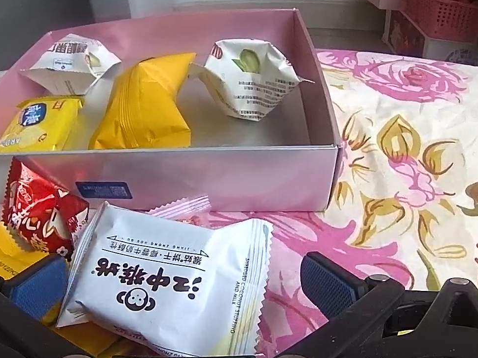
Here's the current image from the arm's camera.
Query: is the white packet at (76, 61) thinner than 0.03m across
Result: No
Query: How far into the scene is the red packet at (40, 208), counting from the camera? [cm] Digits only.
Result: 19.3
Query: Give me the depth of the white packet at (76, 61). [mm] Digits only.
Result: 298
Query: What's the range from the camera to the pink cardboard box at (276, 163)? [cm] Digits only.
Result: 17.6
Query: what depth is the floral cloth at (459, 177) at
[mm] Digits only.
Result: 198
